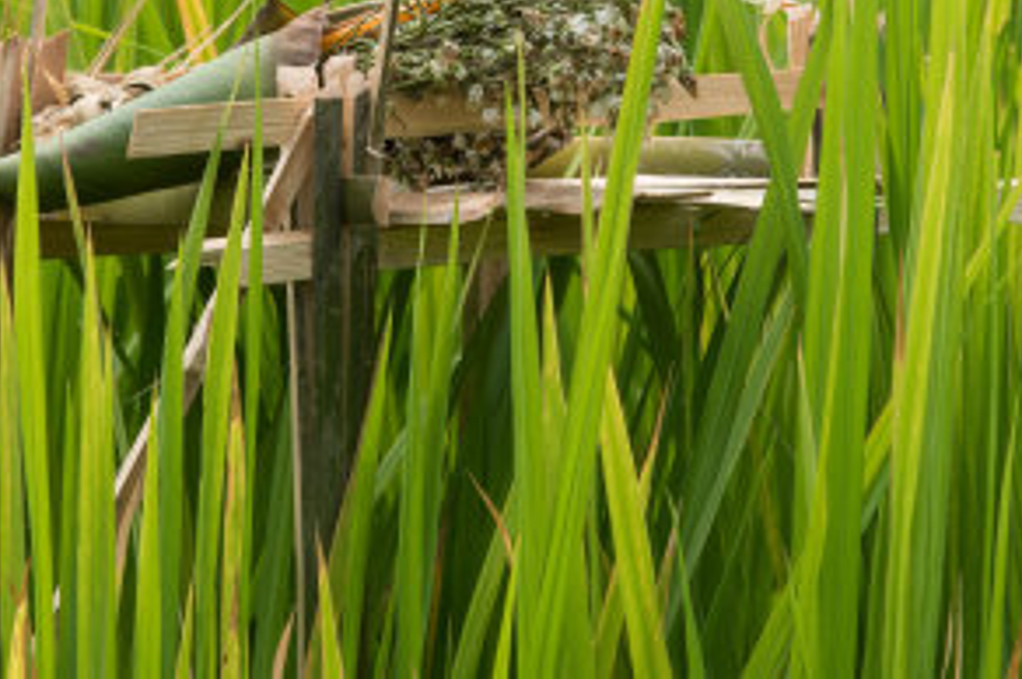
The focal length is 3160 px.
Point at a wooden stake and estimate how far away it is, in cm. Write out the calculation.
Pixel: (327, 358)
Edge pixels: (306, 659), (341, 106)
Span in the image = sqrt((341 - 306)^2 + (659 - 106)^2) = 554 px
True span: about 28.6 cm
Distance = focal length * true span / span in the image = 3160 * 28.6 / 554 = 163.1 cm
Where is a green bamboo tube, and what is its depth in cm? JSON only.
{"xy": [113, 131], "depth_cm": 162.6}
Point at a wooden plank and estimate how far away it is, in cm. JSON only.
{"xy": [432, 218], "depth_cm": 163.7}
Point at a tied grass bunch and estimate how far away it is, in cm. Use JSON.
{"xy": [544, 29], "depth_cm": 166.3}
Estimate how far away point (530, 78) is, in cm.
167.9
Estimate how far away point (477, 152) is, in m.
1.715
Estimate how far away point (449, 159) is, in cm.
172.4
